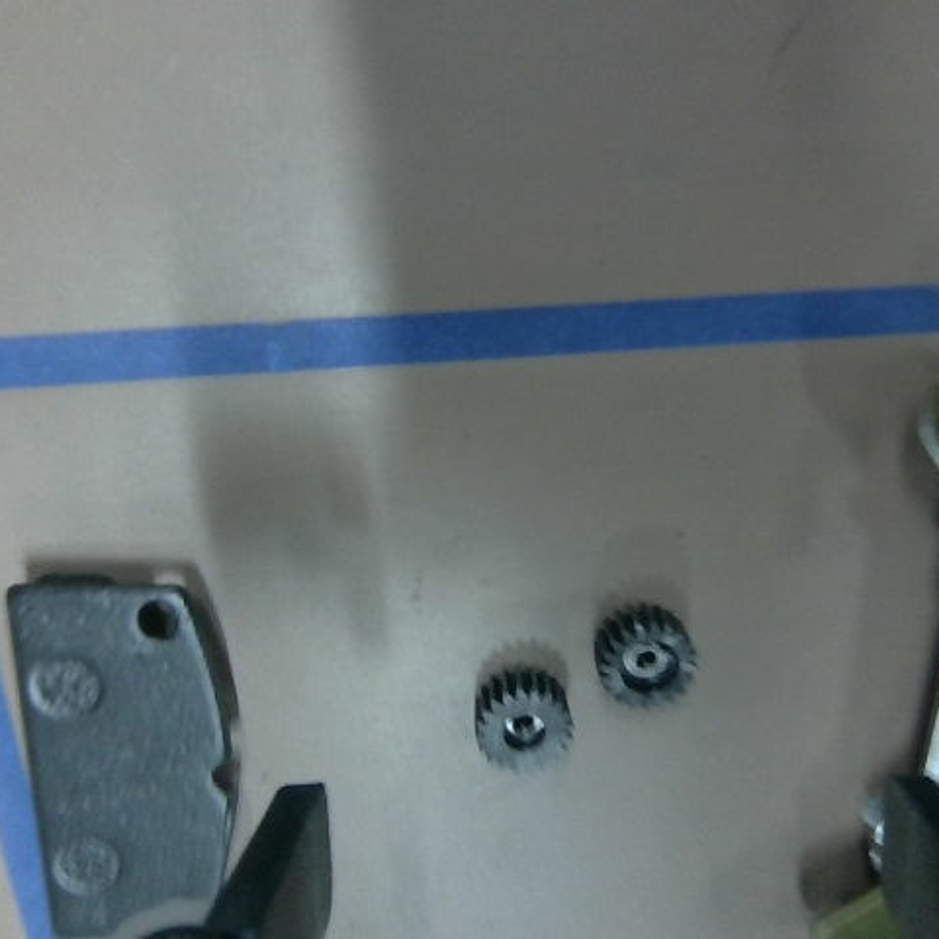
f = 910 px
In gripper coordinates, the offset from the fingertips to the small toothed wheel at [644, 650] is 13 mm to the right, 14 mm up and 41 mm forward.
